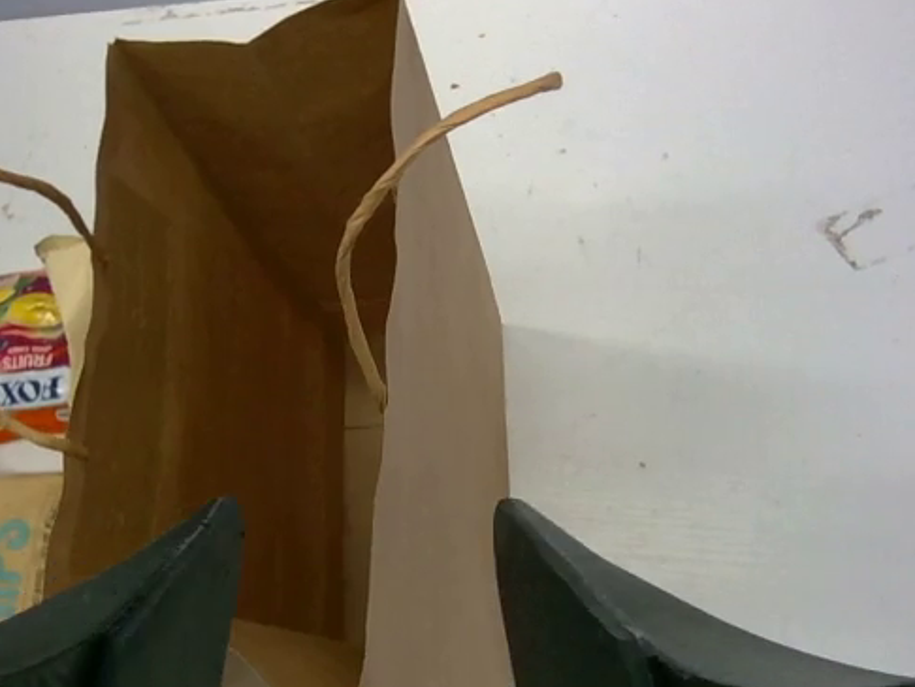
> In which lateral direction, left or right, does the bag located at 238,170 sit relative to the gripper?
Left
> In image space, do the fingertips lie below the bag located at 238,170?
Yes
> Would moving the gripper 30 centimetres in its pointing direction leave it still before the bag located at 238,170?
No
